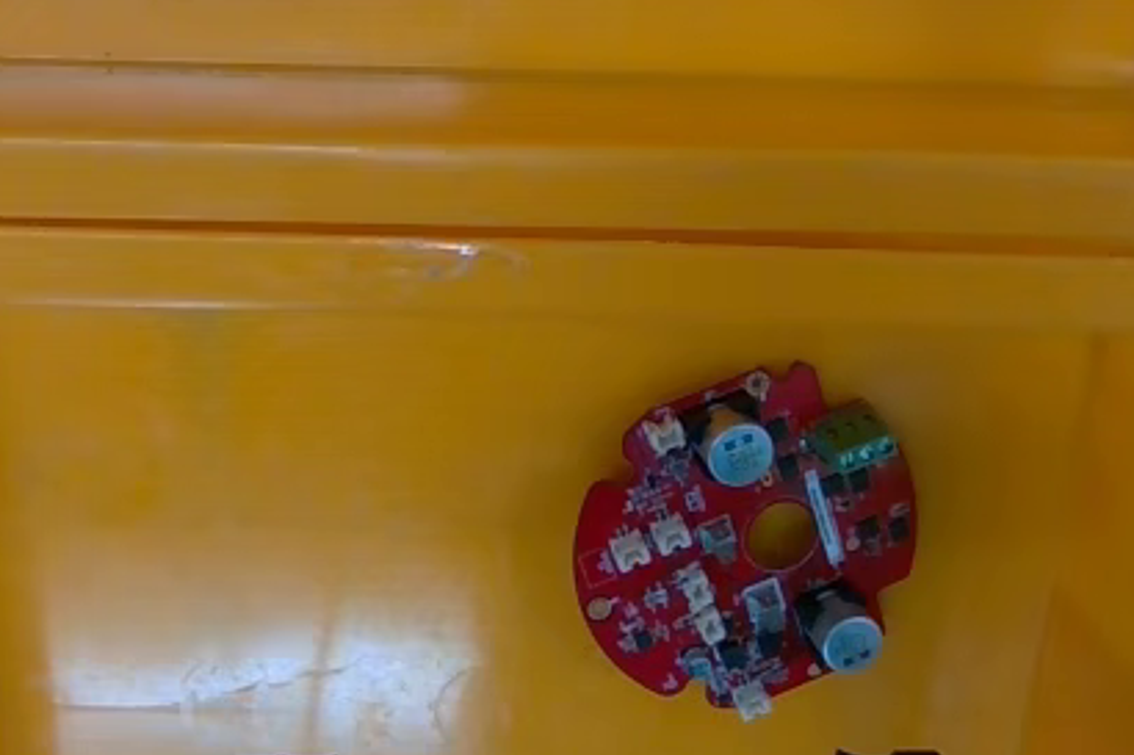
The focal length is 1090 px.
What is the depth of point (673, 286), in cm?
19.7
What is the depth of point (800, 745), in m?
0.307
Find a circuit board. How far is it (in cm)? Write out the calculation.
Location: (670, 571)
Edge pixels: (584, 618), (908, 469)
Size in the image = √((908 − 584)² + (618 − 469)²) = 357 px
Physical size ≈ 9.1 cm
Depth = focal length × physical size ÷ size in the image = 1090 × 9.1 ÷ 357 = 27.8 cm
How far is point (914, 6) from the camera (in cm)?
24.8
